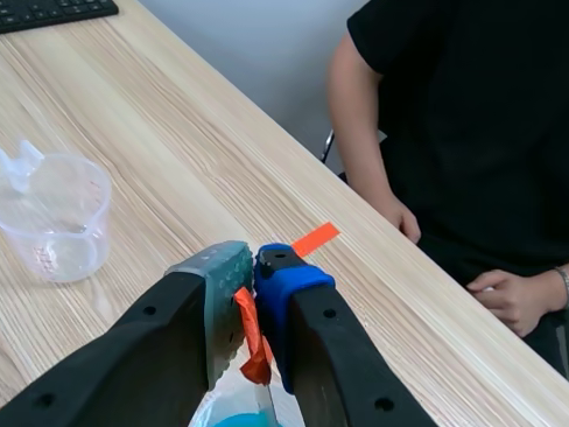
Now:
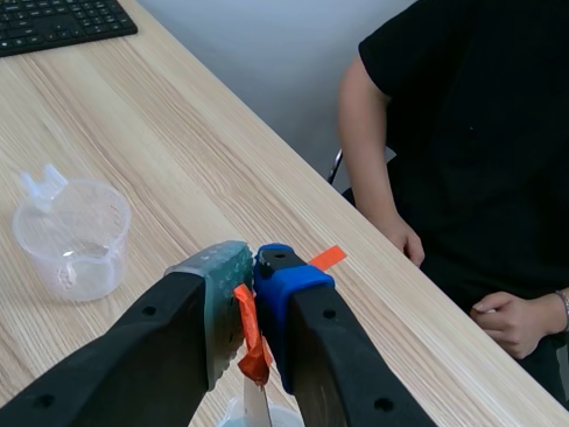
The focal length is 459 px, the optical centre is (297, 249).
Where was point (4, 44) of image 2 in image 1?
out of view
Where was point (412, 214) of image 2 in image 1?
[406, 193]
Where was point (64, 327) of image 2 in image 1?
[45, 309]
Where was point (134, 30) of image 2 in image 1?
[115, 11]
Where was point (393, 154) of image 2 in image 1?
[385, 136]
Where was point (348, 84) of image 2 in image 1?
[337, 62]
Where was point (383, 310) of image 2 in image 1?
[379, 287]
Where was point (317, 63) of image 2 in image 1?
[305, 45]
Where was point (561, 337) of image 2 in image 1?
[560, 315]
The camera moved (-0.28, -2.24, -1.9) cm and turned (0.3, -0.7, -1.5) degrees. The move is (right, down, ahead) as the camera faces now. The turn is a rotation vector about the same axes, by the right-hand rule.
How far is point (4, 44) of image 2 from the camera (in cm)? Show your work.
In image 1: out of view, so can't triangulate
Depth ≈ 61.3 cm
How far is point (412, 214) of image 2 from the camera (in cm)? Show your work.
In image 1: (406, 193)
Lens distortion: small
Corrected for the turn = (406, 193) rotated by (-0.3, 0.7, 1.5) degrees = (413, 198)
Shift in y = 198 - 214 = -16 px
Pixels from centre = 198 - 249 = -51 px
Depth = (focal length × move down - pixels from centre × move ahead) / shift = (459 × (-2.24) - (-51) × (-1.9)) / (-16) = (-1028.16 - 96.9) / (-16) = -1125.06 / (-16) = 70.3 cm
